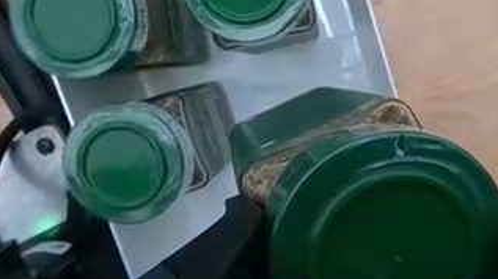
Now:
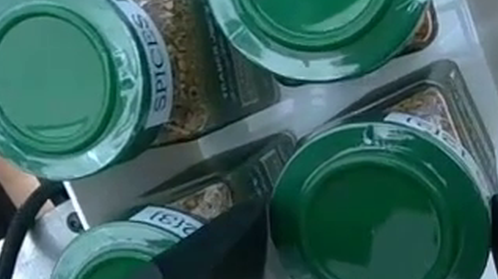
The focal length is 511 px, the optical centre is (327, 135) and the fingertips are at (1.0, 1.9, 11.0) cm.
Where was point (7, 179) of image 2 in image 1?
out of view
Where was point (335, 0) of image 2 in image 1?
out of view
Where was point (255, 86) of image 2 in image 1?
[193, 41]
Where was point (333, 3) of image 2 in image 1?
[254, 0]
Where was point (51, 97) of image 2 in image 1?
[72, 26]
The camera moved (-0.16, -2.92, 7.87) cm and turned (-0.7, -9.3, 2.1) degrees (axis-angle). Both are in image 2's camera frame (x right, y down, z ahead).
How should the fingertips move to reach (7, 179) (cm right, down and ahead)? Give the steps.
Match in image 1: out of view, so can't triangulate
Depth ≈ 23.3 cm
Right of the camera ≈ -14.8 cm
Down from the camera ≈ 2.0 cm
Offset = (right, down, depth) − fingertips = (-14.8, 2.0, 23.3) − (1.0, 1.9, 11.0) = (-15.8, 0.1, 12.3) cm
Between the fingers? no
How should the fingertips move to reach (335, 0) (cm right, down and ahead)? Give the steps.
Match in image 1: out of view, so can't triangulate
Depth ≈ 9.4 cm
Right of the camera = (x − centre x) × depth / focal length = (335 − 327) × 9.4 / 511 = 0.1 cm
Down from the camera = (y − centre y) × depth / focal length = (0 − 135) × 9.4 / 511 = -2.5 cm
Offset = (right, down, depth) − fingertips = (0.1, -2.5, 9.4) − (1.0, 1.9, 11.0) = (-0.9, -4.4, -1.6) cm
Between the fingers? no
